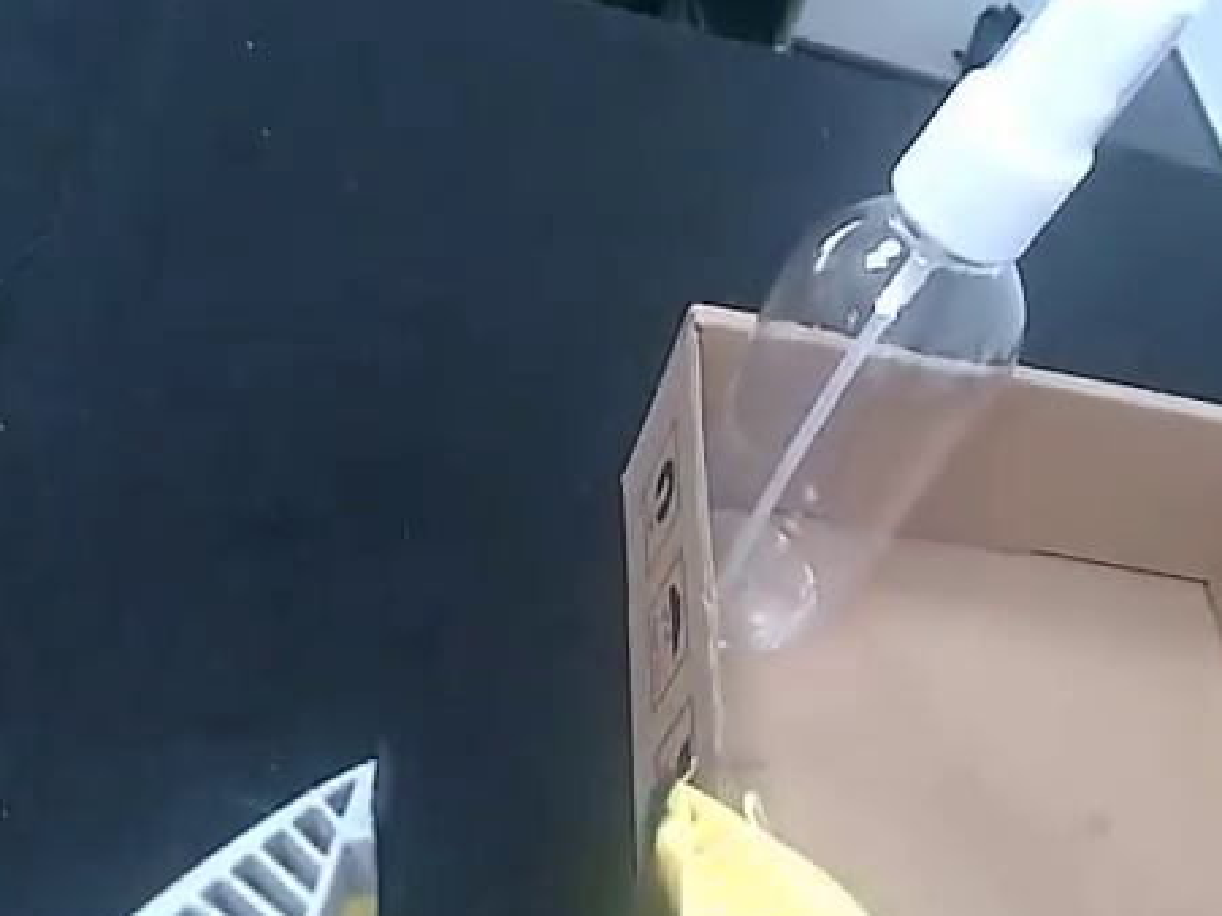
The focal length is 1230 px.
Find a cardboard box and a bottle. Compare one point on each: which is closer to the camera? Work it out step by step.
Cardboard box: at (1098, 746), depth ≈ 27.5 cm
Bottle: at (887, 334), depth ≈ 19.3 cm
Comparison: 19.3 < 27.5
Closer to the camera: bottle
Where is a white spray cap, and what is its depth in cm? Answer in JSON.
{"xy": [1001, 155], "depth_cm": 16.9}
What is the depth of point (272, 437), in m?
0.274
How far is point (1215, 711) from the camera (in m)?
0.288
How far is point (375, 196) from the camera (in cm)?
32.8
